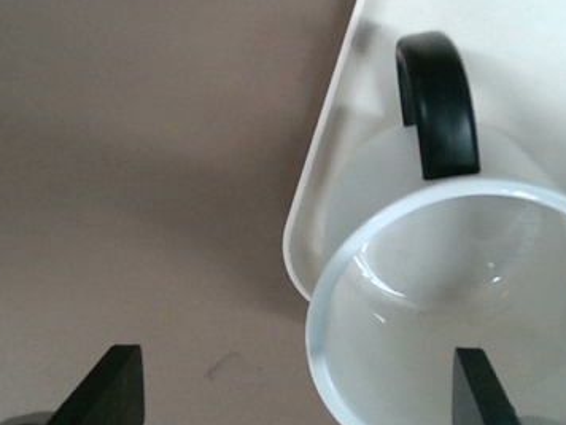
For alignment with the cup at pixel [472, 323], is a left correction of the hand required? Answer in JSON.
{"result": false}

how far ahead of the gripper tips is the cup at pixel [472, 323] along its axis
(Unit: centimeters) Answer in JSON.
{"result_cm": 8}

